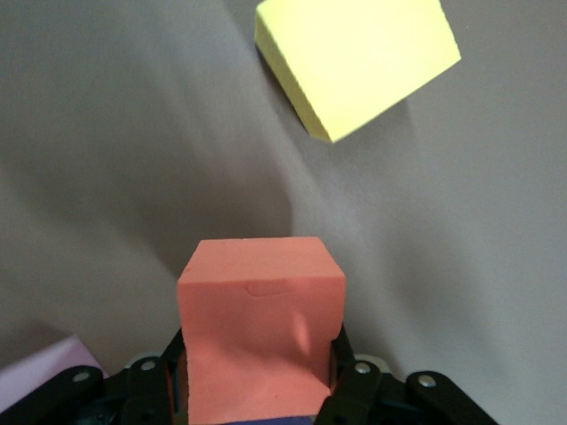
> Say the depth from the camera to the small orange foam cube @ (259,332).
12.6 cm
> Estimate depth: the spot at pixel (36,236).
20.0 cm
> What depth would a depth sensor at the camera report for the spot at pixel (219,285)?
12.0 cm
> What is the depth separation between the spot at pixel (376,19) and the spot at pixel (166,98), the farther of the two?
5.6 cm
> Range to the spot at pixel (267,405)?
13.3 cm
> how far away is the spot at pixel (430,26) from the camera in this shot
13.3 cm
